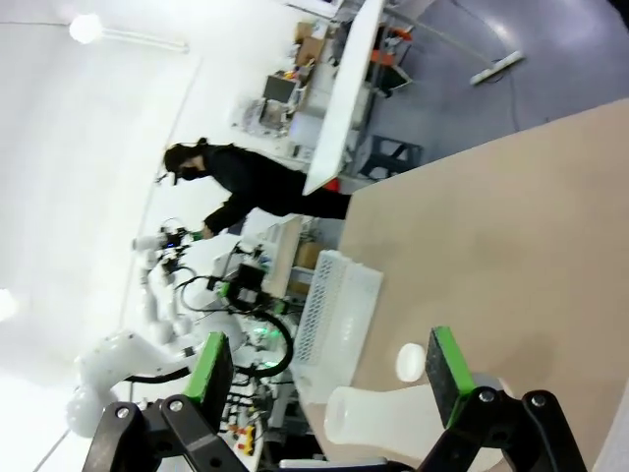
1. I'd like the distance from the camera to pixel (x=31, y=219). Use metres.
3.539
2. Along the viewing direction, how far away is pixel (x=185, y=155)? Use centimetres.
170.7
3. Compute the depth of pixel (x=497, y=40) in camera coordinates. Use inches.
70.7
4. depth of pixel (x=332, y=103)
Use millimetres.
1679
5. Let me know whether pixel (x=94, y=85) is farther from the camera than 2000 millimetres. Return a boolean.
true
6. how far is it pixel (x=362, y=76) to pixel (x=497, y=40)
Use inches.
50.1
